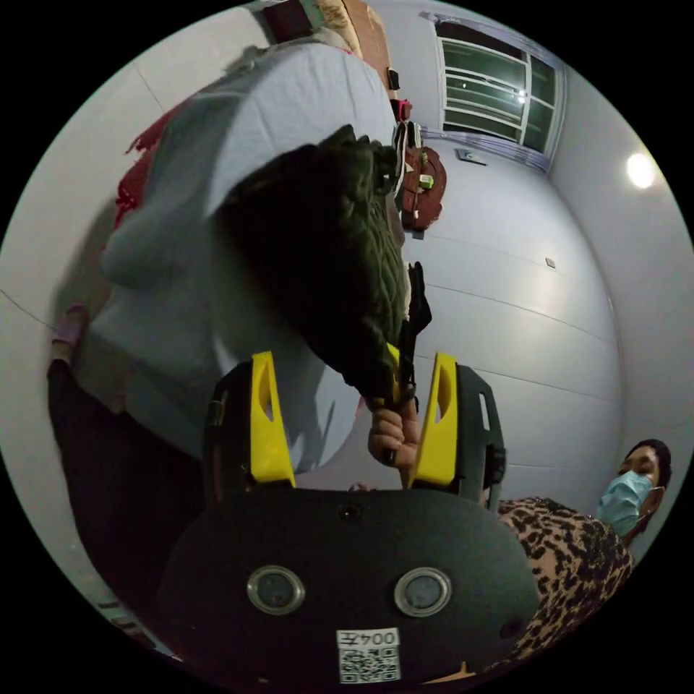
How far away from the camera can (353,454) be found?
134.1cm

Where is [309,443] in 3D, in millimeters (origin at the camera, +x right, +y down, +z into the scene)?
(-93, 207, 448)

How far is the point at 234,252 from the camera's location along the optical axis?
16.6 cm

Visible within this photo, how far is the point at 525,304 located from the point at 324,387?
190.6 cm

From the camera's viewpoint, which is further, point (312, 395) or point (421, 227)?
point (421, 227)

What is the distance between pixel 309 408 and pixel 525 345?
70.01 inches

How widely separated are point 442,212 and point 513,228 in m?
0.840

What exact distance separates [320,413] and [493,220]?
8.541 feet

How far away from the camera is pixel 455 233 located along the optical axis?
1677 mm

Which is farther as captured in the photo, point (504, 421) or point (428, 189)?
point (428, 189)

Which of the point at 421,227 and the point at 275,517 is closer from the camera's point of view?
the point at 275,517

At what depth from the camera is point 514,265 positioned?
145.6 centimetres

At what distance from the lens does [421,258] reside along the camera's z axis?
1.680 m

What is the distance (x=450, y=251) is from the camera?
5.386ft

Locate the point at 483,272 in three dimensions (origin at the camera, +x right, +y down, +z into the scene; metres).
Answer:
(1.216, -0.753, 1.523)

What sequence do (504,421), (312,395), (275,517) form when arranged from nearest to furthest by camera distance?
(275,517)
(312,395)
(504,421)

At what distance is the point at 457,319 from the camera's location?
1487mm

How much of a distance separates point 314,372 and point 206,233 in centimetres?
30.9

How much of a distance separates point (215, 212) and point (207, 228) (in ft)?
0.057

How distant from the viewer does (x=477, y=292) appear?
1.496 meters

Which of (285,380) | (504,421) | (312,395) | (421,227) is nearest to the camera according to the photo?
(285,380)

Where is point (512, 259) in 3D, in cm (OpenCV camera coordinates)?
(158.6, -92.7, 147.2)

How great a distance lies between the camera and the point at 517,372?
1.268m
